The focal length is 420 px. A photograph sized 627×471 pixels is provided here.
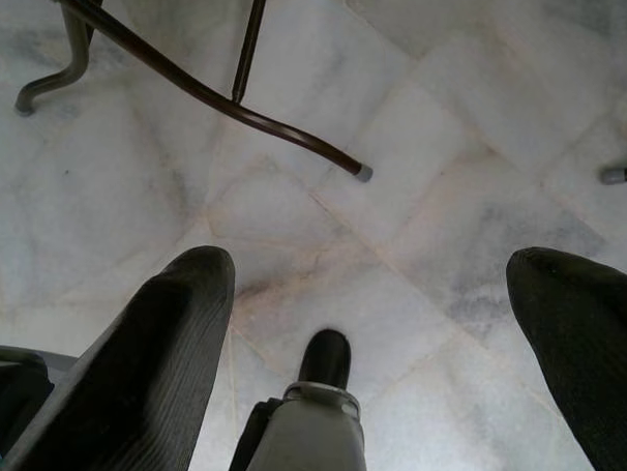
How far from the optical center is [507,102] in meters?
0.690

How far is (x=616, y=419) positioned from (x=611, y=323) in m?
0.015

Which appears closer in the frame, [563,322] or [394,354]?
[563,322]

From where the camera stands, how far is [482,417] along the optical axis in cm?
62.1

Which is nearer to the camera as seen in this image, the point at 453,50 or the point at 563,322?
the point at 563,322

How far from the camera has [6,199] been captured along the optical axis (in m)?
0.740

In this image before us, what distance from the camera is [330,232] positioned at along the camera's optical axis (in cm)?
67.4

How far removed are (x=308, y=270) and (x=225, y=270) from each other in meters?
0.577

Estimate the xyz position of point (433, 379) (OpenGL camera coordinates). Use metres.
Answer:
(0.180, -0.218, -0.633)

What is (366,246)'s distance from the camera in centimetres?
66.7

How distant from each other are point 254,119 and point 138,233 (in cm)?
29.8

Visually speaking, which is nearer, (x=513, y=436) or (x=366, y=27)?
(x=513, y=436)

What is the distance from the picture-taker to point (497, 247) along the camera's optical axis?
0.656 m

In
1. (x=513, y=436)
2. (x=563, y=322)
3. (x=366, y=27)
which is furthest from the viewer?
(x=366, y=27)

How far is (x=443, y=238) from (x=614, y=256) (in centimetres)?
26.0

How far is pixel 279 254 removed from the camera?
2.217ft

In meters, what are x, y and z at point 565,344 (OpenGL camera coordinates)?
(0.047, -0.020, -0.079)

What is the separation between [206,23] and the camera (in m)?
0.738

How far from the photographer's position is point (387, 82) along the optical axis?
0.708 m

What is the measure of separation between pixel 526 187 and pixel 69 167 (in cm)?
78.1

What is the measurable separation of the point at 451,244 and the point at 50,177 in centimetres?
70.6

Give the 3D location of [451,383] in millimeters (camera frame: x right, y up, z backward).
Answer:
(208, -223, -631)

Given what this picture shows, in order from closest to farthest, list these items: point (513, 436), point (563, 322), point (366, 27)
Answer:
1. point (563, 322)
2. point (513, 436)
3. point (366, 27)
